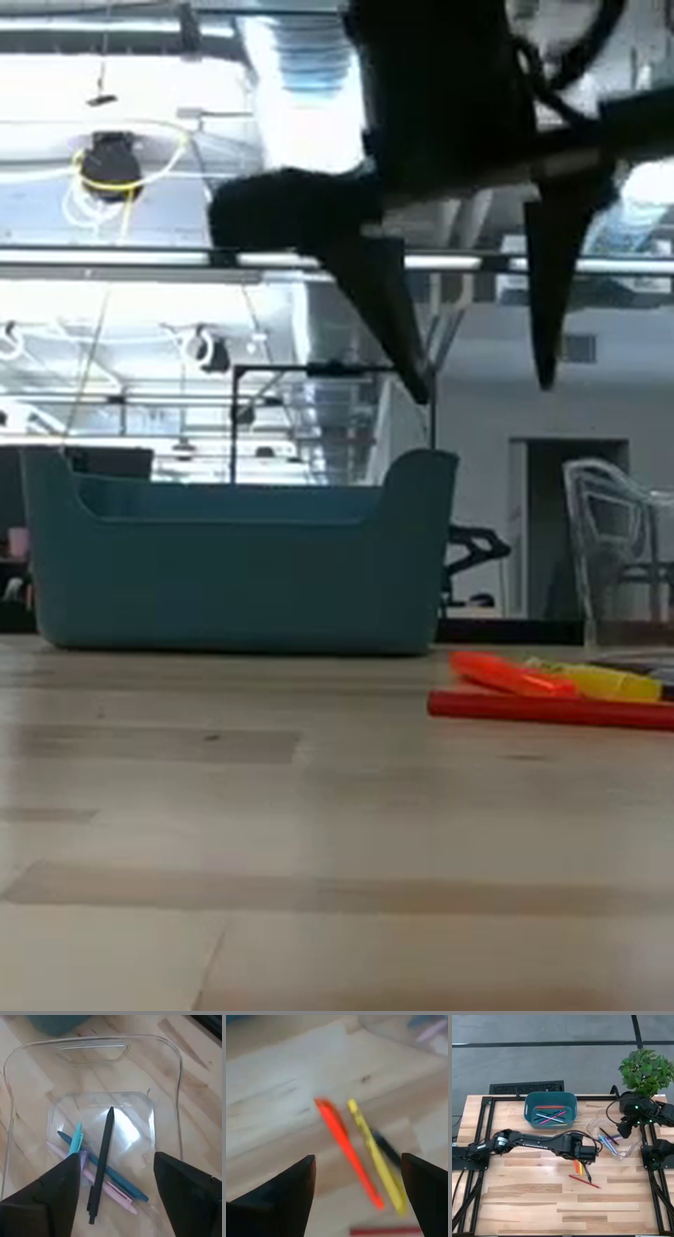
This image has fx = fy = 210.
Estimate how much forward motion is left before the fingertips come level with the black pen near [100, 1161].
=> Roughly 13.8cm.
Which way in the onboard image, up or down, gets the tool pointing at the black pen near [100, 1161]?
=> Down.
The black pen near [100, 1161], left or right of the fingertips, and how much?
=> 0.7cm to the left.
